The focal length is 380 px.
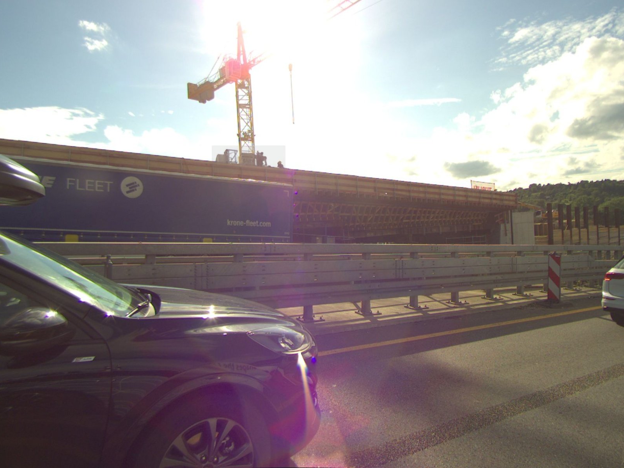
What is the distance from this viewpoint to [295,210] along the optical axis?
18521mm

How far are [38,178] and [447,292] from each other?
535 inches

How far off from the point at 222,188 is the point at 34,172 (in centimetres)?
673

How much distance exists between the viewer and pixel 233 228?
1683 centimetres

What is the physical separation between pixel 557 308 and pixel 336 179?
1959 centimetres

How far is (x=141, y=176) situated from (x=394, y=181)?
799 inches

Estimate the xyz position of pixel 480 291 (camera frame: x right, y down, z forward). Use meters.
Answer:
(4.43, 1.44, 10.26)

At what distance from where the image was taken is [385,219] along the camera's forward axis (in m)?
33.1

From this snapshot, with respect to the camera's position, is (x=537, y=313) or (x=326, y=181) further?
(x=326, y=181)

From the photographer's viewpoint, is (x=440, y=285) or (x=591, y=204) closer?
(x=440, y=285)

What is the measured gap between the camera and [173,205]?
15.4m

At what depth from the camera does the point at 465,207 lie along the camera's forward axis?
37477 mm

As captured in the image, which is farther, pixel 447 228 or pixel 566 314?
pixel 447 228

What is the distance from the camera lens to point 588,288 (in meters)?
6.86

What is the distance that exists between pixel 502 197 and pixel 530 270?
31.1 metres

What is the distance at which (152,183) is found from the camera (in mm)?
14970

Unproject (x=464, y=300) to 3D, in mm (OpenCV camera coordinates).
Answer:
(3439, 1436, 8797)

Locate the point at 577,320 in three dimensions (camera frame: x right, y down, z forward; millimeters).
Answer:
(4616, 1448, 6856)

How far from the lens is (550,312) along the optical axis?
8300mm

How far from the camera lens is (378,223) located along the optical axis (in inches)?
1268

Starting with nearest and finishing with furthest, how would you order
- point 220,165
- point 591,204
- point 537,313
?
1. point 537,313
2. point 220,165
3. point 591,204

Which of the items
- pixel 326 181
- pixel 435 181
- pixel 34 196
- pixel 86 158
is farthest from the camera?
pixel 435 181

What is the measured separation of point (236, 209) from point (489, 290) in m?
10.8
